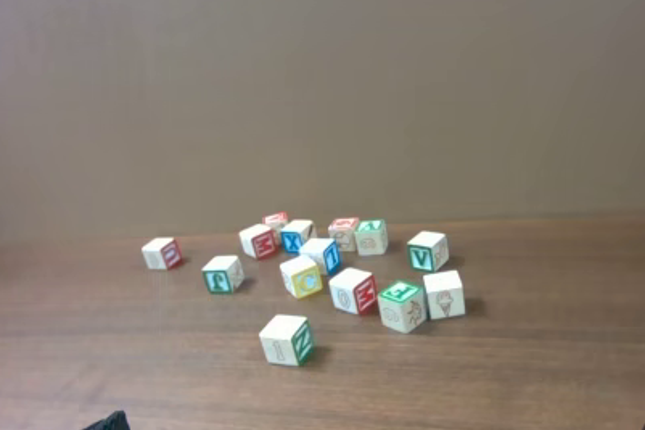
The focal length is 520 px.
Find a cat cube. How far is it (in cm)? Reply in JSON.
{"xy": [353, 285], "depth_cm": 46.9}
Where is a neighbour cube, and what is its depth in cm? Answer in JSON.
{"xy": [428, 245], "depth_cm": 51.7}
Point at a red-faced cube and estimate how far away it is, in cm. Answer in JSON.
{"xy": [256, 234], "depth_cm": 61.8}
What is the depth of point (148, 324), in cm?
53.0
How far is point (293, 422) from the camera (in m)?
0.365
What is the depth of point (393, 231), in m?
0.634
